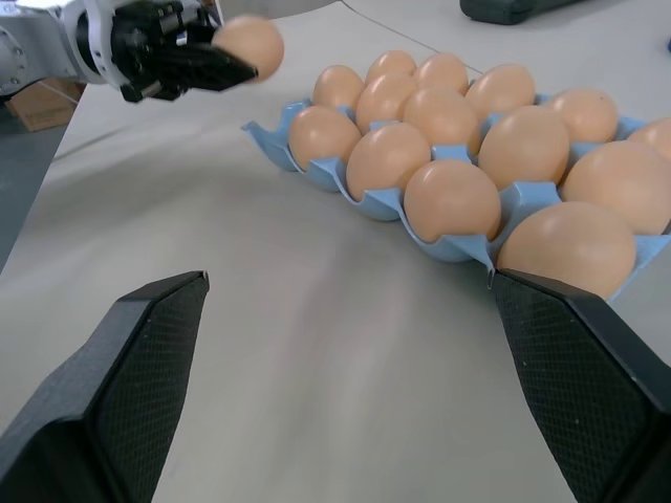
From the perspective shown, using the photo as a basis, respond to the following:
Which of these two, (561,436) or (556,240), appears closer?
(561,436)

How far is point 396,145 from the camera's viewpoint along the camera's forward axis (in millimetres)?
204

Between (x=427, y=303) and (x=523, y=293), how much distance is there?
10.3 cm

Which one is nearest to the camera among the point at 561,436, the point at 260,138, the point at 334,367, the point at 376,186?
the point at 561,436

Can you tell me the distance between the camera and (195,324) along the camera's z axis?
0.302ft

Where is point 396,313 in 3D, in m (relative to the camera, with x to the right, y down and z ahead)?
(0.030, 0.029, 0.187)

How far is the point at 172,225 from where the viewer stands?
261mm

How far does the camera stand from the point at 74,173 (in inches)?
13.14

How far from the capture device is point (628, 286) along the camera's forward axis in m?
0.18

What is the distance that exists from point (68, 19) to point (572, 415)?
339 mm

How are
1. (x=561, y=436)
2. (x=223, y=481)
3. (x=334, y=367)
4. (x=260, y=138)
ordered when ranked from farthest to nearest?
(x=260, y=138), (x=334, y=367), (x=223, y=481), (x=561, y=436)

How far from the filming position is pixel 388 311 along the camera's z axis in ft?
0.62

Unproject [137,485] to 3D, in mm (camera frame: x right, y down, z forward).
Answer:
(-30, 37, 64)

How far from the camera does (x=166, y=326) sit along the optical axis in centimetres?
7.6

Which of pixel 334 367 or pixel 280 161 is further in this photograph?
pixel 280 161

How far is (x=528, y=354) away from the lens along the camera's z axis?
0.09 metres

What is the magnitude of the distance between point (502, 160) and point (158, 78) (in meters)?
0.23

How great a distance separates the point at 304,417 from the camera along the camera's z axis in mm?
154

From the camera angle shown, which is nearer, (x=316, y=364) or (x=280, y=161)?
(x=316, y=364)

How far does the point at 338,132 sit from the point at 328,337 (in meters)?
0.12

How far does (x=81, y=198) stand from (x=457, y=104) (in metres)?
0.27

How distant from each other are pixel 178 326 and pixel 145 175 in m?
0.27

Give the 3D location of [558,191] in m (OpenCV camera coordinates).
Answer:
(0.107, -0.027, 0.193)
